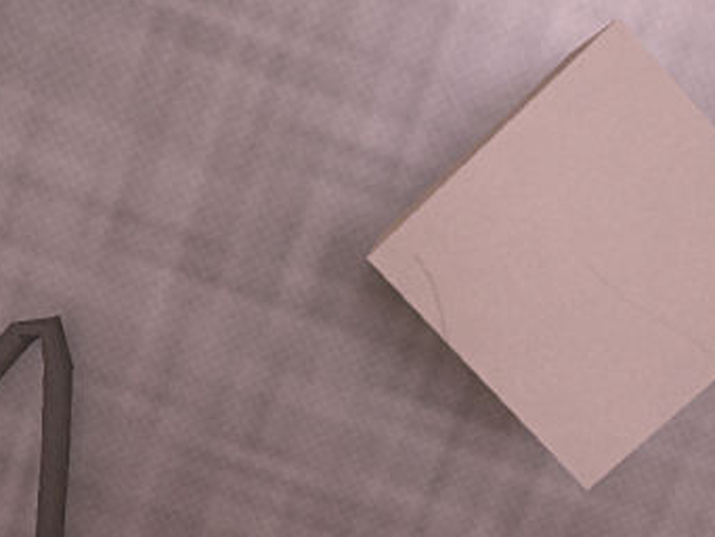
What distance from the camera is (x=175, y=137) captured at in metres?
0.185

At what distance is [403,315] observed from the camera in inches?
7.31

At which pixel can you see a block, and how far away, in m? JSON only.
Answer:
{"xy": [600, 254], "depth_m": 0.139}

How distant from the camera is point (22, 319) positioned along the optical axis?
0.623 feet

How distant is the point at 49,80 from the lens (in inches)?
7.31

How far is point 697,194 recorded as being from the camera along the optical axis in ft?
0.451
